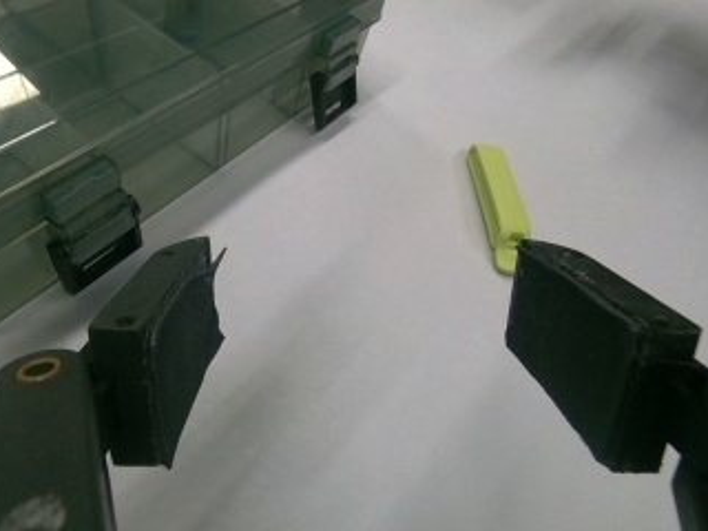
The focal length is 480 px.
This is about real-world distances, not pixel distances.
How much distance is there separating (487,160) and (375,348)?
10.4 centimetres

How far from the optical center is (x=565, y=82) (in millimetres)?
291

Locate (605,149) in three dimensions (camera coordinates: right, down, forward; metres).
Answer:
(0.132, -0.061, 0.264)

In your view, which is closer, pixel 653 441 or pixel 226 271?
pixel 653 441

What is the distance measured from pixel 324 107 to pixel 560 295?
13.7cm

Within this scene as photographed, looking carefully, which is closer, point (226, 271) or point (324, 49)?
point (226, 271)

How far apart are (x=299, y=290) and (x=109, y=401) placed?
0.331 feet

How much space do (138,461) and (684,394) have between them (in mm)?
79

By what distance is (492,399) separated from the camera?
16.4 centimetres

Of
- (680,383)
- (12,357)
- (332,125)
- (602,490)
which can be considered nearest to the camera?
(680,383)

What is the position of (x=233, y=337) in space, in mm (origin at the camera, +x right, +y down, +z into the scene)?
(-38, 23, 149)

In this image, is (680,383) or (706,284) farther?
(706,284)

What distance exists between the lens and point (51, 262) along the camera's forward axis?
12.3cm

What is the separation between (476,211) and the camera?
211 millimetres

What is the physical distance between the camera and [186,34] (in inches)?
8.23

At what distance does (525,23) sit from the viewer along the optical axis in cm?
31.9

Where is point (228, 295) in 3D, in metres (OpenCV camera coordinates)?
(-0.042, 0.010, 0.157)

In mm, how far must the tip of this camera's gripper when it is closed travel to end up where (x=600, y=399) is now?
54

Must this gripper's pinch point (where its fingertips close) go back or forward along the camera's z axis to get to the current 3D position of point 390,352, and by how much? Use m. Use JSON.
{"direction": "forward", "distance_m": 0.050}

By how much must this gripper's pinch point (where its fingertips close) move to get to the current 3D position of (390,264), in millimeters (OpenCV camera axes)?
(13, -2, 70)

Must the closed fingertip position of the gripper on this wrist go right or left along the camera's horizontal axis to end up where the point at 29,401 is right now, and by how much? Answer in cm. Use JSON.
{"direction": "left", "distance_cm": 4.2}

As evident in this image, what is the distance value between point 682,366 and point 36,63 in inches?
8.62

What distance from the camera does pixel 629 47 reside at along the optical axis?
1.101 ft

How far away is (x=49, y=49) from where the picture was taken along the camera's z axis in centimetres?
17.7

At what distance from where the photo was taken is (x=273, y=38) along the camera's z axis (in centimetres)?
16.3

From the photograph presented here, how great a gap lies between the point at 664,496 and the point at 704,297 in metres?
0.099

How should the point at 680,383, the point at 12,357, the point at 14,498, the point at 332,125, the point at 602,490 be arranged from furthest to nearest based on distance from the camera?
the point at 332,125 → the point at 602,490 → the point at 12,357 → the point at 680,383 → the point at 14,498
